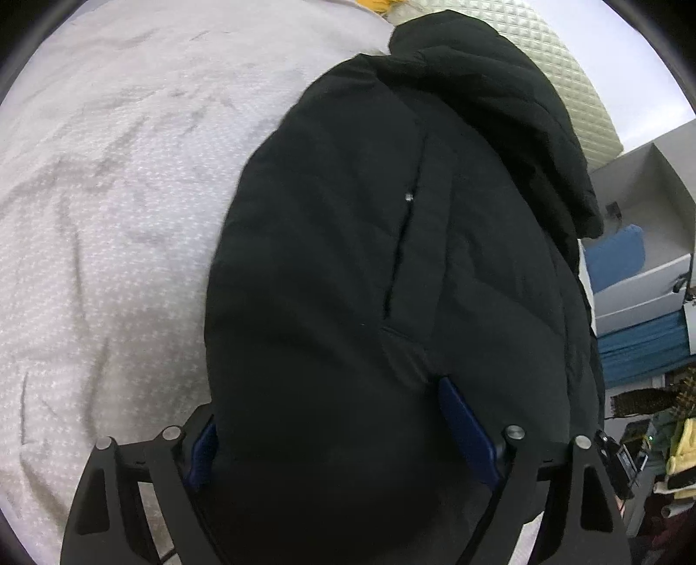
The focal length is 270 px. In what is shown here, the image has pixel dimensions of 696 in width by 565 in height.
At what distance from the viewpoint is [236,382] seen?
0.089 meters

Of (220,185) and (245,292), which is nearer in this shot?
(245,292)

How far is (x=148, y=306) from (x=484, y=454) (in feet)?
0.534

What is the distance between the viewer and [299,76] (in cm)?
21.5

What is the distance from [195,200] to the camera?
0.141 metres

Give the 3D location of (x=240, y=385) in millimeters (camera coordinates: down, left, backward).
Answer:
(30, 39, -89)

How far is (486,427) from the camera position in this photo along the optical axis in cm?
7.4

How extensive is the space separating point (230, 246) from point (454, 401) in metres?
0.114

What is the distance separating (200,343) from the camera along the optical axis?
0.404ft

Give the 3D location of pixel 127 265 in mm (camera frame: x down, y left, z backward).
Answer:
(-21, 125, -112)

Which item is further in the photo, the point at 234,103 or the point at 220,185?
the point at 234,103

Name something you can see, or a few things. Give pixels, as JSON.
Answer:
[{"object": "pale dotted sheet", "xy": [108, 195]}, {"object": "yellow cloth", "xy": [378, 4]}, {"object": "large black padded jacket", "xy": [391, 260]}, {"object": "cream quilted headboard", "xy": [565, 78]}]

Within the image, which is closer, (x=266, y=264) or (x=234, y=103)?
(x=266, y=264)

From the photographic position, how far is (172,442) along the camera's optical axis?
62mm

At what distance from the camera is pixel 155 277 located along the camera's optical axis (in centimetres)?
11.9

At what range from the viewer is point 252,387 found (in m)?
0.089

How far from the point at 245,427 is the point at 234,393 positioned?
0.043 ft

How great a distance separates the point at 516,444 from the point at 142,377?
0.163m
